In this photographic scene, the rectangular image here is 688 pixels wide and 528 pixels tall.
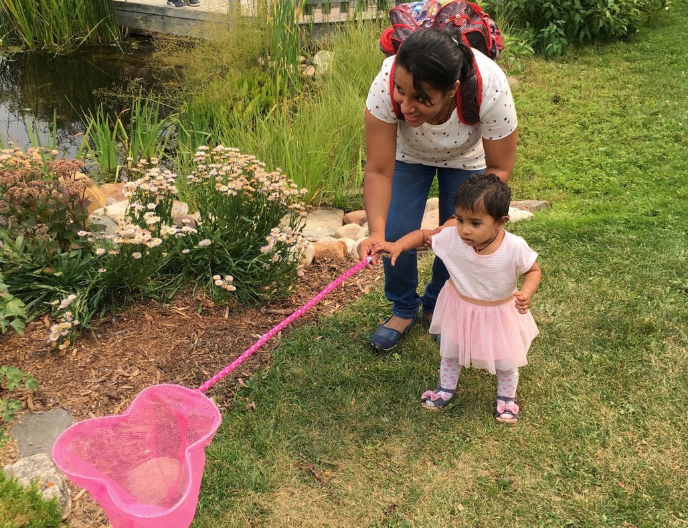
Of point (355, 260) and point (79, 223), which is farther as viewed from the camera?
point (355, 260)

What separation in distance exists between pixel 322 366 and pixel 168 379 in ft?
2.28

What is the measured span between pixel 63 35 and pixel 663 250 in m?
8.26

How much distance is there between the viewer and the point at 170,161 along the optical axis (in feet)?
18.3

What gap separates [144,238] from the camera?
2.81 metres

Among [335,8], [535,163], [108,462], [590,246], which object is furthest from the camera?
[335,8]

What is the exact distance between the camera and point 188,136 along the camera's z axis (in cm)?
488

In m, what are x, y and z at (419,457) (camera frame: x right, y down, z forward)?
(0.29, 0.76, 2.43)

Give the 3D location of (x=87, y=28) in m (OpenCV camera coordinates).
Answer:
(-3.66, -3.35, 8.84)

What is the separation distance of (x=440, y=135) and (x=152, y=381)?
5.32 ft

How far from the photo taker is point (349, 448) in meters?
2.47

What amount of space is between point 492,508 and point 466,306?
74cm

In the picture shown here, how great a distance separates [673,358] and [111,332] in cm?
258

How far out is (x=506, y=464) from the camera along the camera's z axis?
2365 mm

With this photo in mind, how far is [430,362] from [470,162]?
3.10 feet

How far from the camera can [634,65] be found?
6566 millimetres

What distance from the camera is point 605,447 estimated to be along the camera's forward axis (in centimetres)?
238

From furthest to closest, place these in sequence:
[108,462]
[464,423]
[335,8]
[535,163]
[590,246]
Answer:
[335,8]
[535,163]
[590,246]
[464,423]
[108,462]

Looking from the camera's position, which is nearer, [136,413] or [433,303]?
[136,413]

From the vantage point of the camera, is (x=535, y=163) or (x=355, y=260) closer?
(x=355, y=260)

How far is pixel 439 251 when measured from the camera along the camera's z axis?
243 centimetres

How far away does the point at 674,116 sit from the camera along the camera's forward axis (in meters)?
5.33

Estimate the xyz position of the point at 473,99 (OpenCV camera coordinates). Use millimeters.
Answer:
(461, -585, 2207)
